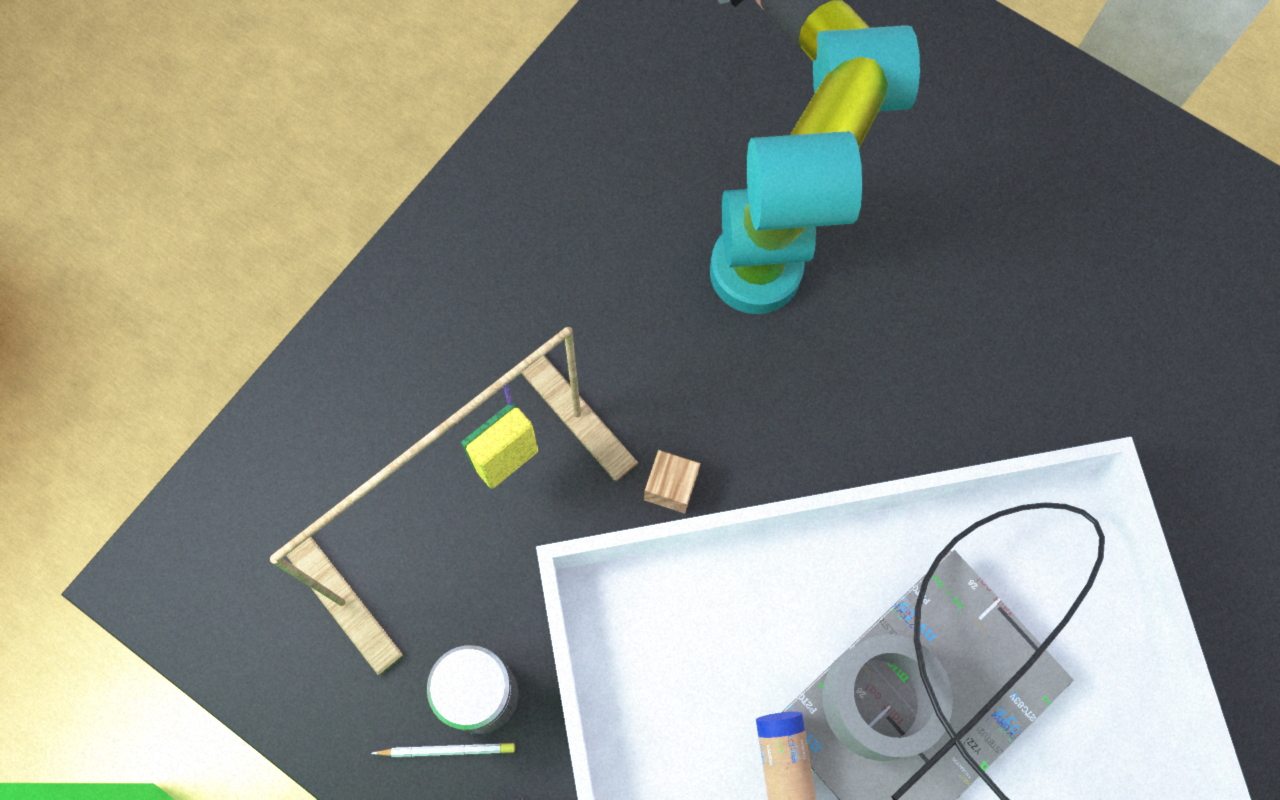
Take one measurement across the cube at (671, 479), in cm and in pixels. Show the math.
Physical size ≈ 5.2 cm
Edges: (663, 506), (679, 457)
Size in pixels = √((679 − 663)² + (506 − 457)²) = 52 px
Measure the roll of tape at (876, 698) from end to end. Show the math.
Physical size ≈ 10.5 cm
Edges: (857, 644), (897, 758)
Size in pixels = √((897 − 857)² + (758 − 644)²) = 121 px
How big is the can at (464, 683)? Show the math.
Physical size ≈ 8.4 cm
Edges: (439, 658), (504, 723)
Size in pixels = √((504 − 439)² + (723 − 658)²) = 92 px
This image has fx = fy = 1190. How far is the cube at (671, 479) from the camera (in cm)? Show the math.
Depth = focal length × physical size ÷ size in pixels = 1190 × 5.2 ÷ 52 = 119.0 cm
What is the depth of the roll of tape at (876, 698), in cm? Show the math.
Depth = focal length × physical size ÷ size in pixels = 1190 × 10.5 ÷ 121 = 103.3 cm
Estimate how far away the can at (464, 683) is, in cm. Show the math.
Depth = focal length × physical size ÷ size in pixels = 1190 × 8.4 ÷ 92 = 108.7 cm
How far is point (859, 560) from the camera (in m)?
1.21
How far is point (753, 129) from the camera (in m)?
1.37
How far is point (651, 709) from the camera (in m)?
1.16
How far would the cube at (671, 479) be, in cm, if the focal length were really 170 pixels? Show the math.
Depth = focal length × physical size ÷ size in pixels = 170 × 5.2 ÷ 52 = 17.0 cm
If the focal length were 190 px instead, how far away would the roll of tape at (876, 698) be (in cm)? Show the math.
Depth = focal length × physical size ÷ size in pixels = 190 × 10.5 ÷ 121 = 16.5 cm
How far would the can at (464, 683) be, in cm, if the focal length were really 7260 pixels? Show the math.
Depth = focal length × physical size ÷ size in pixels = 7260 × 8.4 ÷ 92 = 662.9 cm
